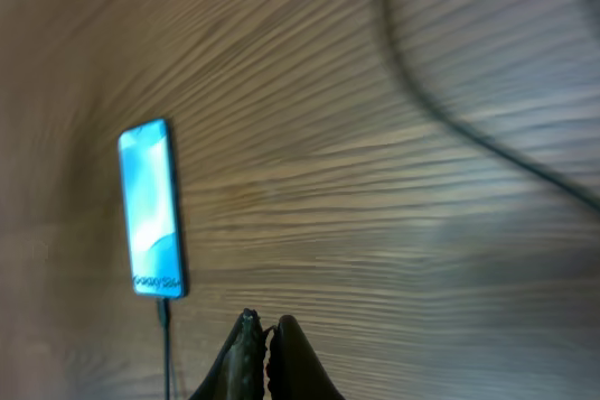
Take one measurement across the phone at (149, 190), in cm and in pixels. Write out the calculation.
True size ≈ 15.7 cm
Edges: (143, 125), (161, 295)
Size in pixels = √((161 - 143)² + (295 - 125)²) = 171 px
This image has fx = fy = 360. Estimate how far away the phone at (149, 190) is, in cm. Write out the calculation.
Distance = focal length × true size / size in pixels = 360 × 15.7 / 171 = 33.1 cm
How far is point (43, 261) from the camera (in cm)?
50.2
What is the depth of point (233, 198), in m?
0.28
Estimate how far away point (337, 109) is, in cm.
22.7
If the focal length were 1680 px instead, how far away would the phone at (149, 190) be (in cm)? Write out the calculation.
Distance = focal length × true size / size in pixels = 1680 × 15.7 / 171 = 154.2 cm
